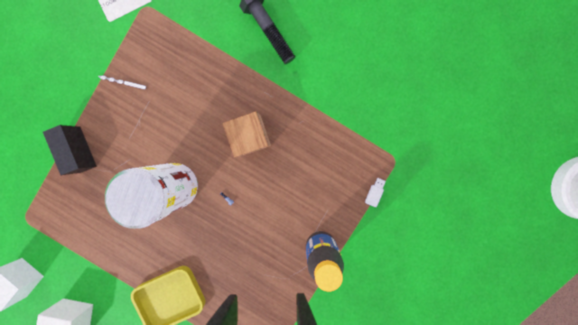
viewer distance to the tray near column 169, row 298: 45.9 cm
depth to the spot at column 179, row 64: 44.3 cm
camera-nearest of the plug near column 375, row 192 and the bottle near column 324, row 261: the bottle
the can near column 149, row 193 distance to camera: 33.0 cm
the bolt near column 227, row 199 depth from viewpoint: 44.5 cm
estimated 3D distance, the tray near column 169, row 298 to the bolt near column 227, row 199: 17.5 cm
